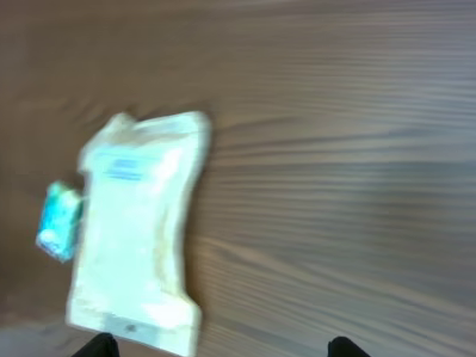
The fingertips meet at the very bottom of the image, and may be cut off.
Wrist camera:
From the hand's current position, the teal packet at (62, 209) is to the left.
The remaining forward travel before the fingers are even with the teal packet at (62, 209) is 30 cm.
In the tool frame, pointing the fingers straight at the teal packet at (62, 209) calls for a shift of 18 cm to the left and 10 cm down.
